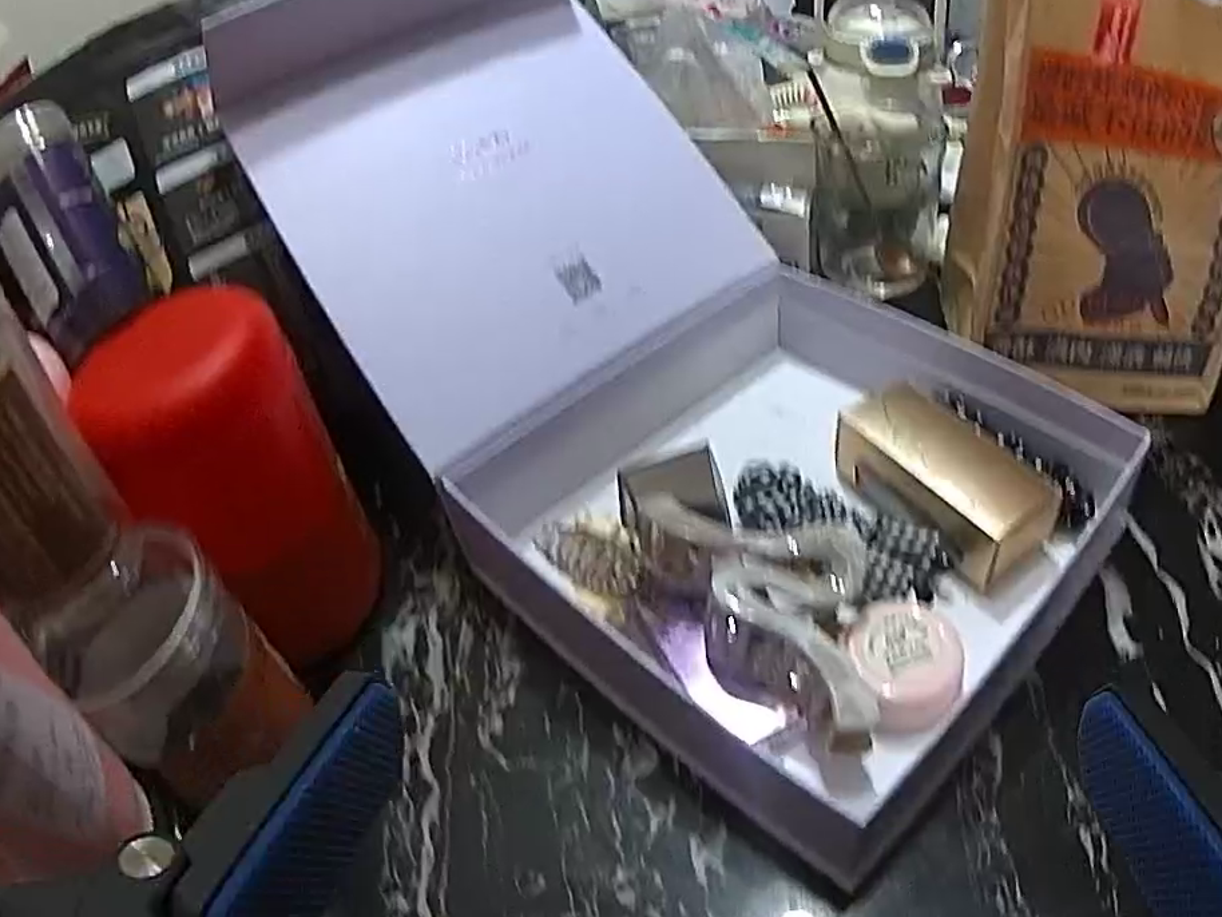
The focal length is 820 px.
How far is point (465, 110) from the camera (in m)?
0.382
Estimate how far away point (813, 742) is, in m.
0.296
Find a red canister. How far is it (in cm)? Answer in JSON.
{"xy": [191, 404], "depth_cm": 24.2}
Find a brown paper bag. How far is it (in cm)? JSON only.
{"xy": [1127, 127], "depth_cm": 32.7}
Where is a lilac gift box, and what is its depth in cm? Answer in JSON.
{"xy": [548, 289], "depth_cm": 37.7}
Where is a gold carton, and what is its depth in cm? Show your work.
Position in the image: (897, 447)
Edge pixels: (853, 405), (1034, 551)
Span in the image = √((1034 − 853)² + (551 − 405)²) = 233 px
True span ≈ 10.6 cm
Depth = focal length × true span / span in the image = 820 × 10.6 / 233 = 37.3 cm
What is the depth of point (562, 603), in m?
0.292
